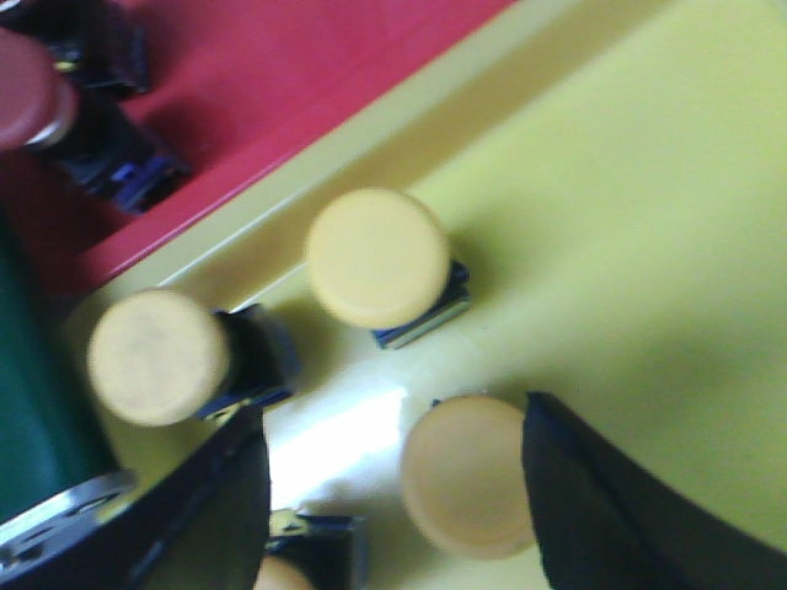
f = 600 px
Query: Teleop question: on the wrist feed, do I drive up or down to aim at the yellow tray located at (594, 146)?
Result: up
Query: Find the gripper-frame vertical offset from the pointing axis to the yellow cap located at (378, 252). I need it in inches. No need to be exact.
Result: up 1 inch
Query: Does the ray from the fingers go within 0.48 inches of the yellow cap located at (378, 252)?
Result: no
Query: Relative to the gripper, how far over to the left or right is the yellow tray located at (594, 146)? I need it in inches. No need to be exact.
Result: right 3 inches
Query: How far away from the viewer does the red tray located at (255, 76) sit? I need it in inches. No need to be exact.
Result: 10 inches
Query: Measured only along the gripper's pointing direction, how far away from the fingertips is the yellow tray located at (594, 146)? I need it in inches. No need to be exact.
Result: 5 inches
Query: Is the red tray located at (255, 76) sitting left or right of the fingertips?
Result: left
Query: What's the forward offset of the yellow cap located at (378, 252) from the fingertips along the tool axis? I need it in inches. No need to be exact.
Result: 2 inches
